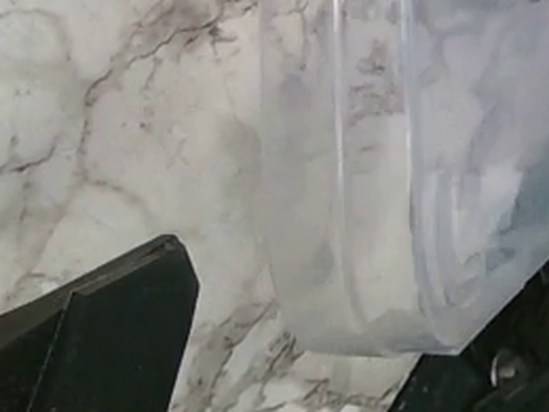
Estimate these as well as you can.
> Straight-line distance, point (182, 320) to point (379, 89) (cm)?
It comes to 5 cm.
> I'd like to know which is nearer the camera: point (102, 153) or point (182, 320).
Point (182, 320) is closest.
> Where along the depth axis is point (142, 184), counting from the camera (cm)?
That's 34 cm.
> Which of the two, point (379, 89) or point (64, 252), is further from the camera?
point (64, 252)
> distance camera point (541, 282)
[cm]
Looks like 47 cm.
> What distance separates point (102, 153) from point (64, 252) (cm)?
They're about 4 cm apart.
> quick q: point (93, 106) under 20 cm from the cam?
No.
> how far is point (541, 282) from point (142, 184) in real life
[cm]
Roughly 25 cm in a straight line.
